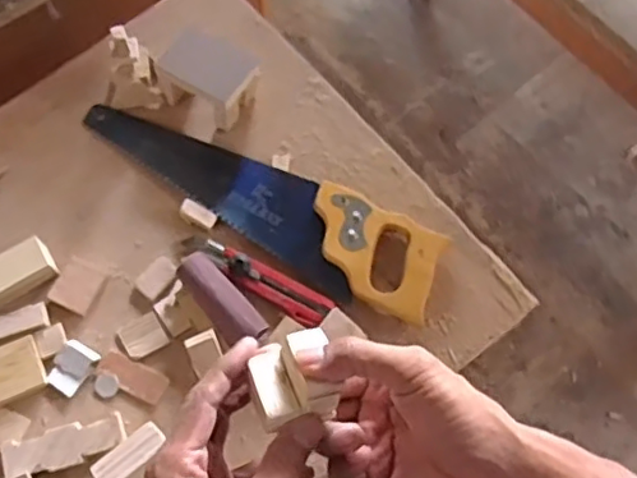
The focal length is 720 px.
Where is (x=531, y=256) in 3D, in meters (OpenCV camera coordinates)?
(0.450, 0.038, 1.568)

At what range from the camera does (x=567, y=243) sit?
5.144ft

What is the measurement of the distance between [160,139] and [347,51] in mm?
1068

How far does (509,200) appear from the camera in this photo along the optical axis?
1615 millimetres

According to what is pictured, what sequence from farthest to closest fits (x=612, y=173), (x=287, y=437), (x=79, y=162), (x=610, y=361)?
(x=612, y=173) → (x=610, y=361) → (x=79, y=162) → (x=287, y=437)

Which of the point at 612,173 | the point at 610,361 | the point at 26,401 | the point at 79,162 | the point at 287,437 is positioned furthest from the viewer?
the point at 612,173

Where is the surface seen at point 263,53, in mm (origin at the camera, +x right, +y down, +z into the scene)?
(-61, -203, 803)

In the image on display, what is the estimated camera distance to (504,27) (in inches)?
69.41

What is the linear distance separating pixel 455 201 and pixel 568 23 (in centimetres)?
41.3

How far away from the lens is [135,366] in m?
0.67

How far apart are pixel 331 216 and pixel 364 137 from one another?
0.362ft

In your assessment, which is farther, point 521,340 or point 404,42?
point 404,42

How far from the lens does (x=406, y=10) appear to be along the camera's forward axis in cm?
177.5

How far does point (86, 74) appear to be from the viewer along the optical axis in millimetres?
795

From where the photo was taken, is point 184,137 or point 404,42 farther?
point 404,42

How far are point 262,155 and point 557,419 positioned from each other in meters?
0.92

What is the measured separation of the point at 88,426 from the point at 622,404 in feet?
3.67

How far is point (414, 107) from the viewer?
1.68m

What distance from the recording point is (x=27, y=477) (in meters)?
0.61

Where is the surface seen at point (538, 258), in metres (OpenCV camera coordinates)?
(0.462, 0.044, 1.566)

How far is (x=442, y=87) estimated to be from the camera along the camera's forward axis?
1701mm

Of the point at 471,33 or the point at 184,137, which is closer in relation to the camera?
the point at 184,137

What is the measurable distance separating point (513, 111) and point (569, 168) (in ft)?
0.58
